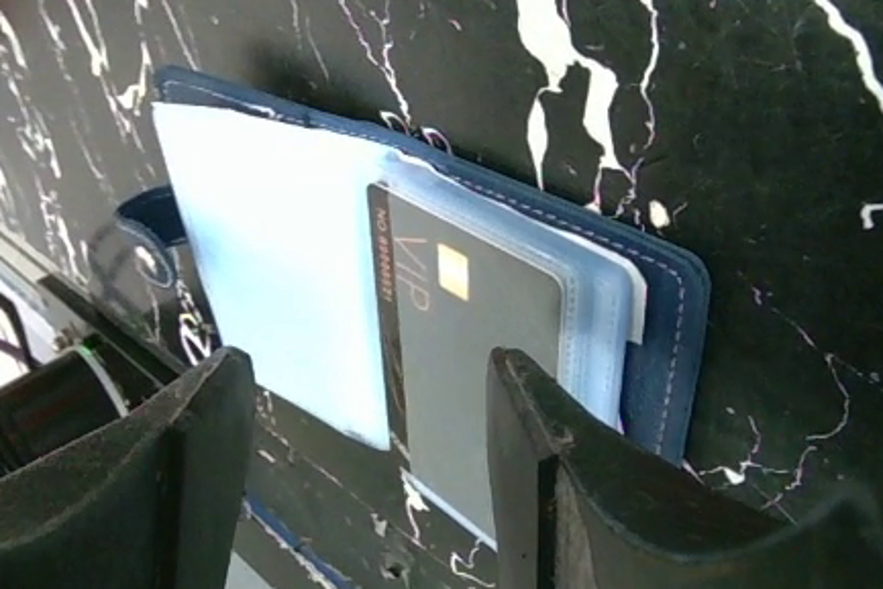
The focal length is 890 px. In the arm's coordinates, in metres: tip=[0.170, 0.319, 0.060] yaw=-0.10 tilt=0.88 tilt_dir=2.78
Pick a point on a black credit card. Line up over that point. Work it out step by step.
Black credit card: pixel (470, 302)
Going straight down, the gripper lands at: (506, 280)
Gap right in the picture ~ -0.009 m
Gap up in the picture ~ -0.012 m
Picture right, in the arm's axes = (cos(yaw), sin(yaw)) = (cos(-0.10), sin(-0.10)) = (0.995, -0.100)
Picture up, in the arm's axes = (-sin(yaw), cos(yaw)) = (0.100, 0.995)
Move = gap right * picture right + gap up * picture up = -0.009 * (0.995, -0.100) + (-0.012) * (0.100, 0.995) = (-0.010, -0.011) m
Goal = tip + move = (0.170, 0.319) + (-0.010, -0.011) = (0.160, 0.308) m
Distance to move = sqrt((-0.010)**2 + (-0.011)**2) = 0.015 m
Lined up before the move (within 0.02 m)? 0.015 < 0.02, so yes
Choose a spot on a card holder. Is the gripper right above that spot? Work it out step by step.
Card holder: pixel (663, 363)
Going straight down, the gripper lands at: (506, 280)
Gap right in the picture ~ 0.032 m
Gap up in the picture ~ -0.004 m
Picture right, in the arm's axes = (cos(yaw), sin(yaw)) = (cos(-0.10), sin(-0.10)) = (0.995, -0.100)
Picture up, in the arm's axes = (-sin(yaw), cos(yaw)) = (0.100, 0.995)
Move = gap right * picture right + gap up * picture up = 0.032 * (0.995, -0.100) + (-0.004) * (0.100, 0.995) = (0.031, -0.007) m
Goal = tip + move = (0.170, 0.319) + (0.031, -0.007) = (0.201, 0.312) m
Distance to move = sqrt(0.031**2 + (-0.007)**2) = 0.032 m
Lined up (within 0.02 m)? 0.032 >= 0.02, so no
